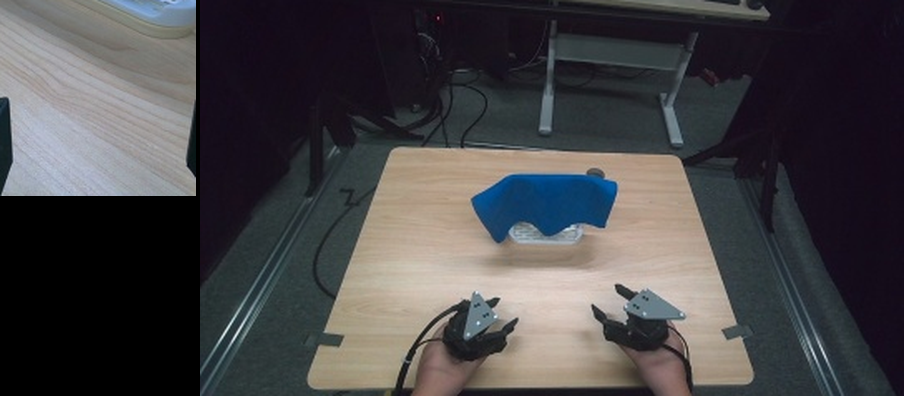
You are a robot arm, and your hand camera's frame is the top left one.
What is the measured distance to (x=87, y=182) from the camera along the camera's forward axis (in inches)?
5.94

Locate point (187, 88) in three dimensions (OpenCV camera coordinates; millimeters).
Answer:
(58, -6, 212)

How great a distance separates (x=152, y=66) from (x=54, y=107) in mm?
79

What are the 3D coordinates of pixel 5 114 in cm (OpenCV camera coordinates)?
(-2.8, 0.5, 9.2)

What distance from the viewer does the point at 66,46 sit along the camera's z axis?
225 millimetres

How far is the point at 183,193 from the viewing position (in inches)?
6.09

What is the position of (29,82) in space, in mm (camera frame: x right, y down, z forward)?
(-42, -9, 194)

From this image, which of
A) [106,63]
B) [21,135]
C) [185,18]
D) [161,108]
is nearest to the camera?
[21,135]

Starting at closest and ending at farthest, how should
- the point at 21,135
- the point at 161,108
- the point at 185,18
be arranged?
the point at 21,135 < the point at 161,108 < the point at 185,18

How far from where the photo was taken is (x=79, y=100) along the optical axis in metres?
0.190

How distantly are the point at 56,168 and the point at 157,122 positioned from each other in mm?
67

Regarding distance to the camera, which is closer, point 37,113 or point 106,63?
point 37,113

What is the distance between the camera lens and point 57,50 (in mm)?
220

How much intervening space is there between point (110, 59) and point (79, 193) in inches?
4.16

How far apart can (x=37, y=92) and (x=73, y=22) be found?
0.083 m

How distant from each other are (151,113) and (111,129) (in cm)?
2.8

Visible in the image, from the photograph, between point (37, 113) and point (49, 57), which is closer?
point (37, 113)

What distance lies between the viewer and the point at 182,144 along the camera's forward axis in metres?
0.177

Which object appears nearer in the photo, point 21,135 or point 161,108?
point 21,135

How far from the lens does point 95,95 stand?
0.194 meters

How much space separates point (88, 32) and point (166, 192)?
0.440ft

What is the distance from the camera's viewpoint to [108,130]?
17.6 centimetres

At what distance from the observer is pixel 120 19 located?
25.4 centimetres
